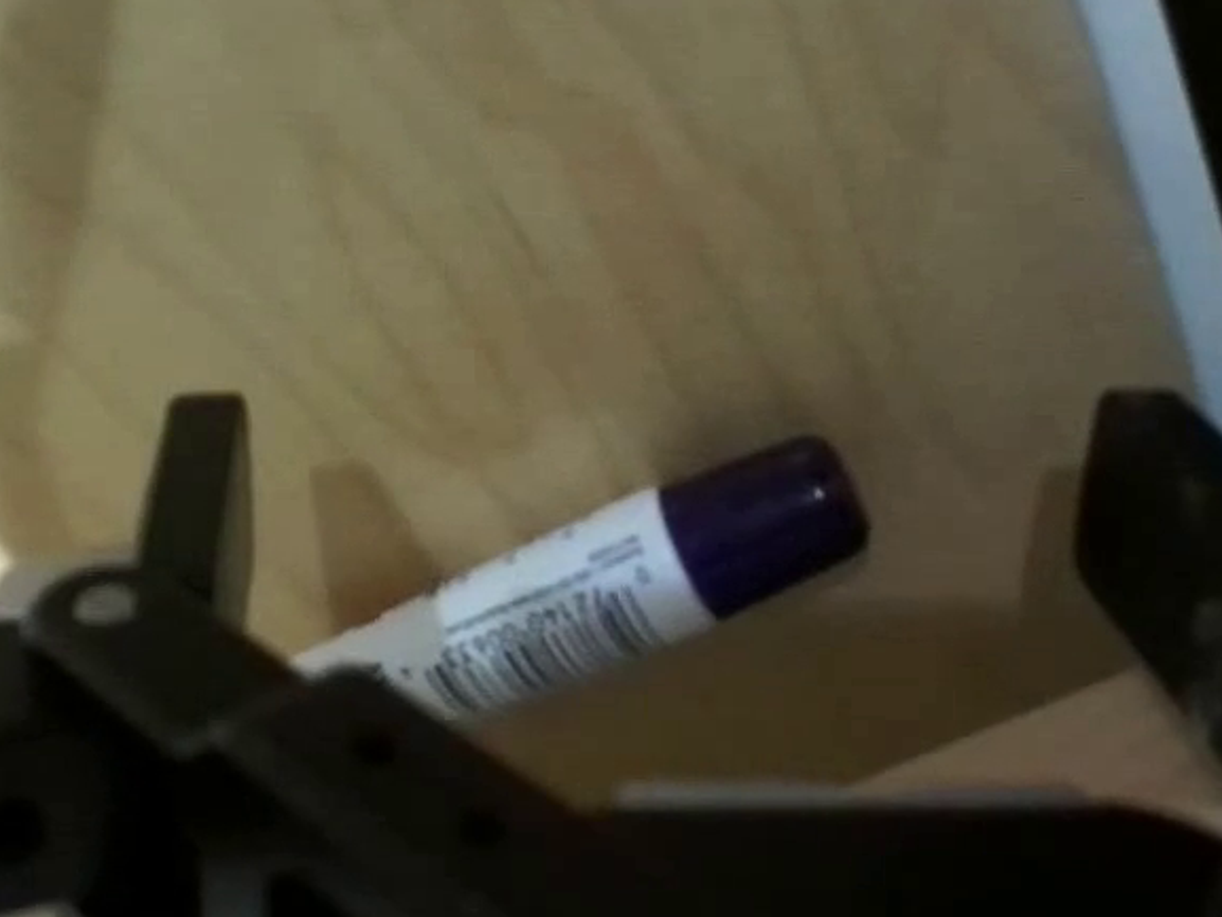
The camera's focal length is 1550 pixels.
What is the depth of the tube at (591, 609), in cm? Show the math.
True size ≈ 1.8 cm
Opposite edges: (559, 531), (615, 666)
Apparent size = √((615 − 559)² + (666 − 531)²) = 146 px
Depth = focal length × true size ÷ apparent size = 1550 × 1.8 ÷ 146 = 19.1 cm
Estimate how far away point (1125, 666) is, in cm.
22.6
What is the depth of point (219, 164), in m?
0.17
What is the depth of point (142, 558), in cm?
12.4
